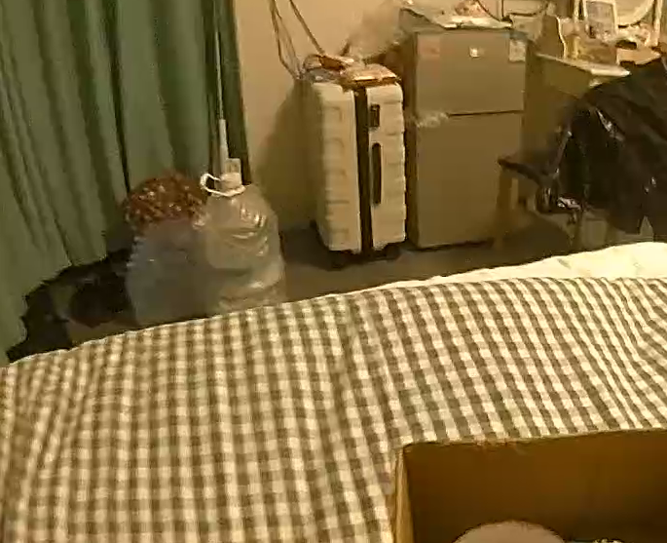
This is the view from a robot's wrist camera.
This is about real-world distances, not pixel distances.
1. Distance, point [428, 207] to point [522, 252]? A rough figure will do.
They're about 34 centimetres apart.
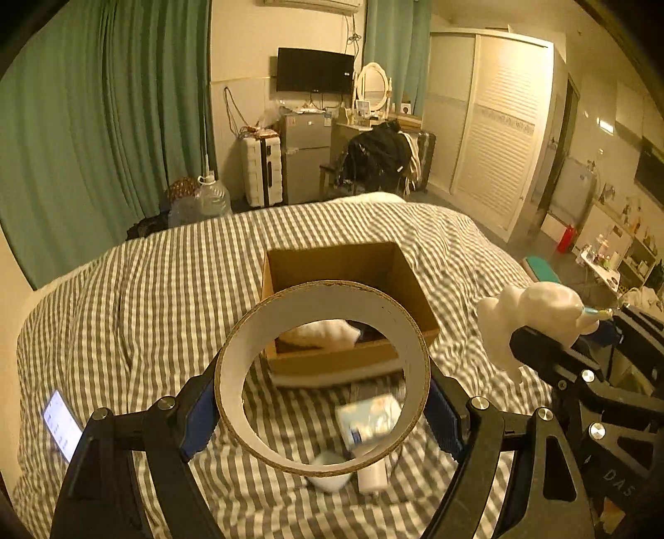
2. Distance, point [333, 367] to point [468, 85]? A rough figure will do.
They're about 261 centimetres apart.
